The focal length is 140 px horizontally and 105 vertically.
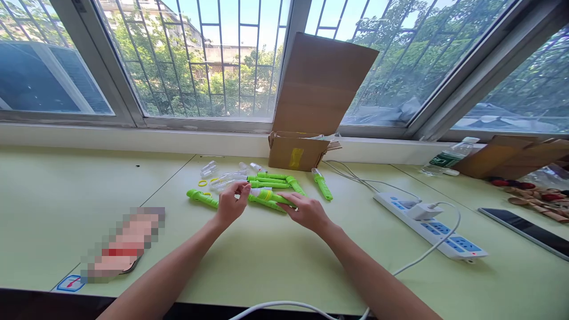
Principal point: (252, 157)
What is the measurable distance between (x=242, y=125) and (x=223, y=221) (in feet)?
1.817

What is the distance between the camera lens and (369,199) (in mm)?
476

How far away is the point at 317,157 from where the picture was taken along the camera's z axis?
56.2cm

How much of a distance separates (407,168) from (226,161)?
90.0cm

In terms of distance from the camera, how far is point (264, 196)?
0.335 meters

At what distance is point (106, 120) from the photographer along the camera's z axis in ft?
2.288

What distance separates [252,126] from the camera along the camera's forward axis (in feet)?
2.249

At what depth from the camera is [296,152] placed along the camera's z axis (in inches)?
22.22

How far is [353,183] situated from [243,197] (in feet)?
1.538

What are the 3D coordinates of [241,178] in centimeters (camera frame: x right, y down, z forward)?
(-4.0, 10.3, 50.7)

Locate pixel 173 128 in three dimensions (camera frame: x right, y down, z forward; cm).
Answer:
(-39.8, -19.3, 69.9)

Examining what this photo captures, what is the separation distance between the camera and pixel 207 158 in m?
0.685

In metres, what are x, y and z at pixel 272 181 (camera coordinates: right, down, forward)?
(0.070, 0.115, 0.504)

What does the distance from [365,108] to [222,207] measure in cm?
113.5

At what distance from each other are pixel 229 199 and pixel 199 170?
32.2 centimetres

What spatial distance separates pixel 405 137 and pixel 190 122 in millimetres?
1114

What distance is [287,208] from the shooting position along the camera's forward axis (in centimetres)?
33.3

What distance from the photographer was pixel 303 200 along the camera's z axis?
31.1 centimetres
